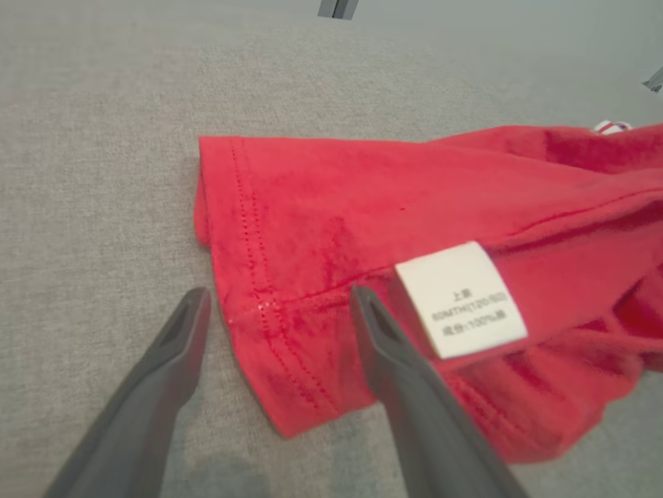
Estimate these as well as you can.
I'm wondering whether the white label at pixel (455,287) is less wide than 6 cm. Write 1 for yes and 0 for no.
1
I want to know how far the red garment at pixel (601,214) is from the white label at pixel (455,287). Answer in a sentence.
A string stretched from the red garment at pixel (601,214) to the white label at pixel (455,287) would measure 7.0 cm.
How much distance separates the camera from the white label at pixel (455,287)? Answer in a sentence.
The distance from the camera to the white label at pixel (455,287) is 10.4 cm.
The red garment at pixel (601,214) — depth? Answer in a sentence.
Relative to the camera, the red garment at pixel (601,214) sits at a depth of 12.1 cm.
